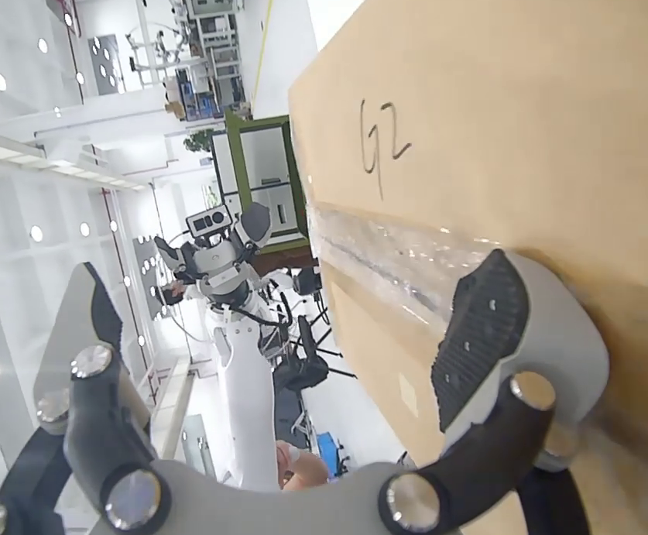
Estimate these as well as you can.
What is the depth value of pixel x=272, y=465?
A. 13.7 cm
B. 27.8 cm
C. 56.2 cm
C
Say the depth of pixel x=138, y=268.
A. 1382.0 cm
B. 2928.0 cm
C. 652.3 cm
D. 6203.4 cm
C
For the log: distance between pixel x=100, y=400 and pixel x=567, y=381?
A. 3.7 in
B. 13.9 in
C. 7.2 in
A
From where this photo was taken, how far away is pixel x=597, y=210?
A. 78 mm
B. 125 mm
A
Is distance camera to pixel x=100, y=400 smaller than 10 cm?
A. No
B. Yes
B
